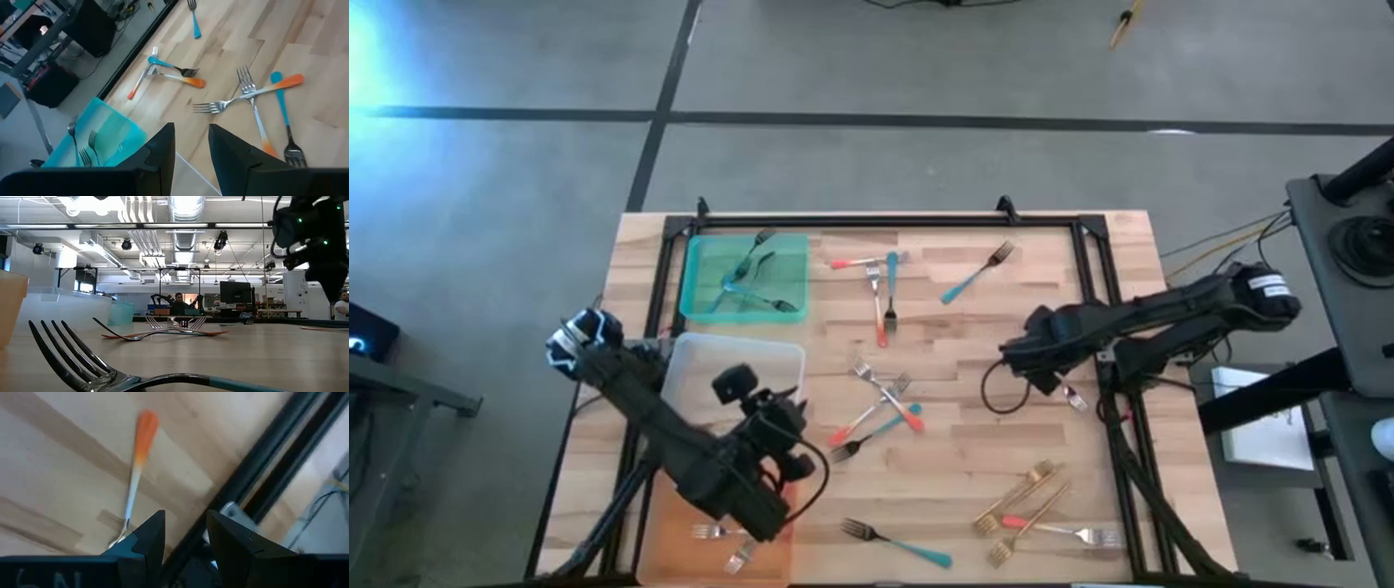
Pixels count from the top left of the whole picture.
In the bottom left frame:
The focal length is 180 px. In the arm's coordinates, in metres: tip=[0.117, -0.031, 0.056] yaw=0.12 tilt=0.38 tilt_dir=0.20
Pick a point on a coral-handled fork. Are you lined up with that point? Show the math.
Coral-handled fork: pixel (138, 456)
Spot straight below the gripper: (156, 484)
Gap right in the image ≈ -0.016 m
Gap up in the image ≈ 0.027 m
Image right, in the arm's axes = (cos(yaw), sin(yaw)) = (cos(0.12), sin(0.12)) = (0.993, 0.120)
Image up, in the arm's axes = (-sin(yaw), cos(yaw)) = (-0.120, 0.993)
Move = gap right × image right + gap up × image up = -0.016 × (0.993, 0.120) + 0.027 × (-0.120, 0.993) = (-0.019, 0.025) m
Target = tip + move = (0.117, -0.031) + (-0.019, 0.025) = (0.098, -0.006) m
Length of the move = √((-0.019)² + 0.025²) = 0.031 m
Lined up (within 0.02 m)? 0.031 ≥ 0.02, so no
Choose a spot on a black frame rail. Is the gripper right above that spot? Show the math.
Black frame rail: pixel (283, 469)
Spot straight below the gripper: (156, 484)
Gap right in the image ≈ 0.161 m
Gap up in the image ≈ 0.004 m
Image right, in the arm's axes = (cos(yaw), sin(yaw)) = (cos(0.12), sin(0.12)) = (0.993, 0.120)
Image up, in the arm's axes = (-sin(yaw), cos(yaw)) = (-0.120, 0.993)
Move = gap right × image right + gap up × image up = 0.161 × (0.993, 0.120) + 0.004 × (-0.120, 0.993) = (0.159, 0.023) m
Target = tip + move = (0.117, -0.031) + (0.159, 0.023) = (0.276, -0.008) m
Length of the move = √(0.159² + 0.023²) = 0.161 m
Lined up (within 0.02 m)? 0.161 ≥ 0.02, so no
